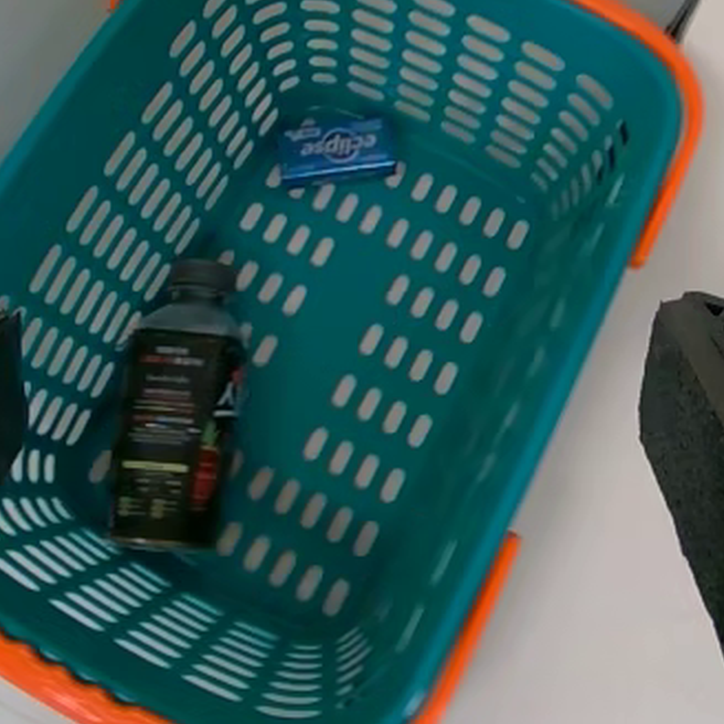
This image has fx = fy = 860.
(1) Which side edge of the image, right or left, would the bottle near (184,349) reach first if pushed sideways along the shortest route out?
1. left
2. right
Solution: 1.
(2) Relative to the bottle near (184,349), is the camera's pointing error a leftward one?
1. yes
2. no
Solution: 2.
